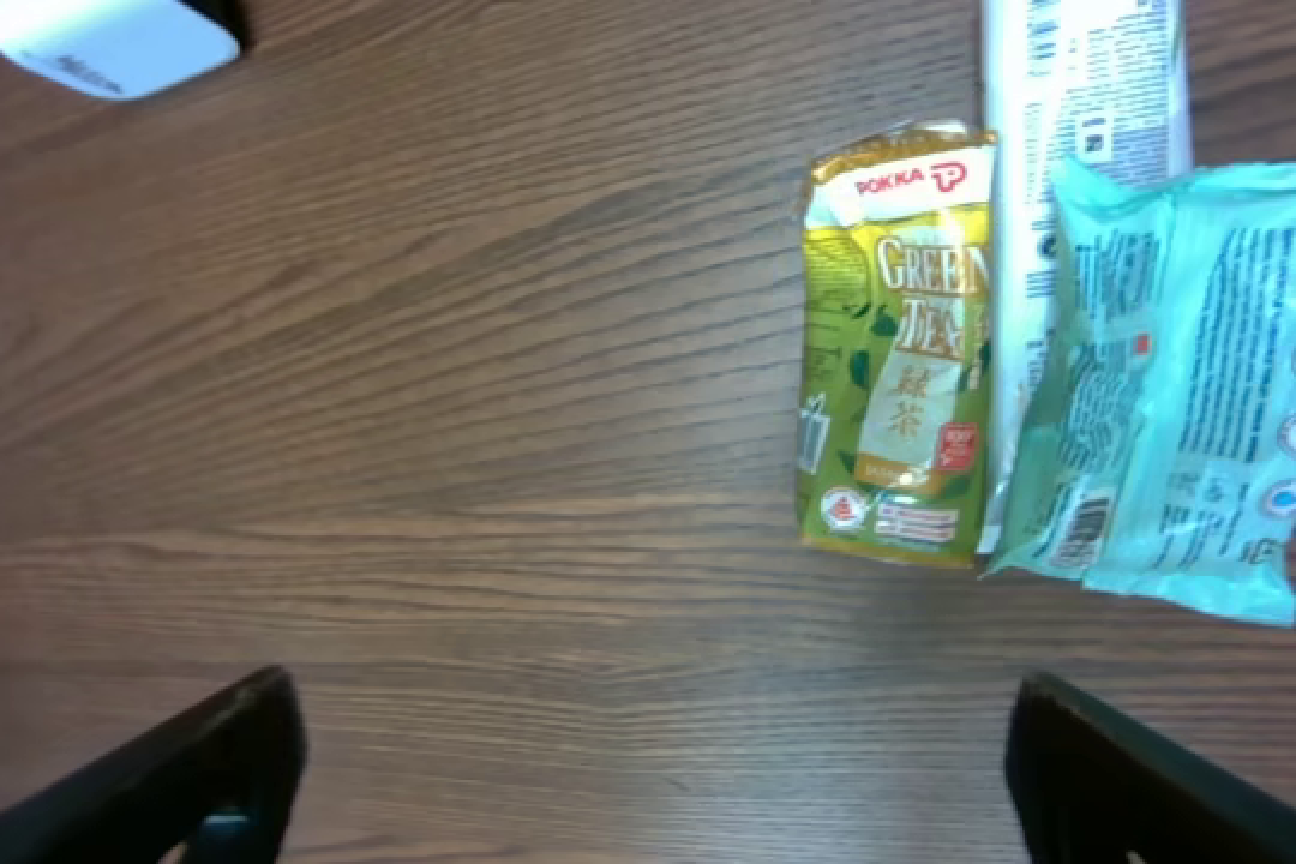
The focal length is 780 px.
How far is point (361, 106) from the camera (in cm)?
33.2
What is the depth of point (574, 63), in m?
0.300
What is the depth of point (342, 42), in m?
0.331
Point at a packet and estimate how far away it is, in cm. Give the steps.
Location: (894, 217)
Edges: (888, 559), (901, 129)
Apparent size = sqrt((901 - 888)^2 + (559 - 129)^2) = 430 px
Physical size ≈ 12.8 cm
Distance = focal length * physical size / apparent size = 780 * 12.8 / 430 = 23.2 cm
